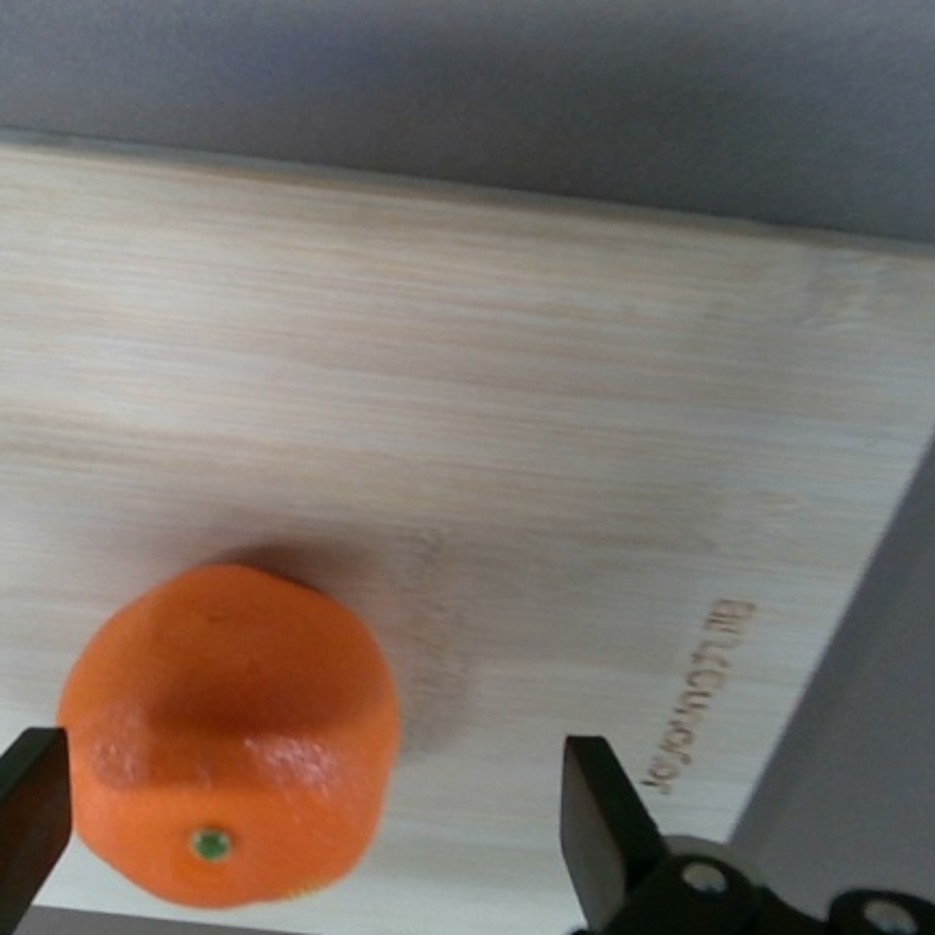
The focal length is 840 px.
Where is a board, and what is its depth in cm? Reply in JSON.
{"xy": [594, 450], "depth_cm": 18.0}
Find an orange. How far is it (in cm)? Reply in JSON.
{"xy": [229, 715], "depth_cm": 15.7}
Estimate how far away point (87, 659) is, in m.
0.177
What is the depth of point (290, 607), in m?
0.178
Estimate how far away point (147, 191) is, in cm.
15.7
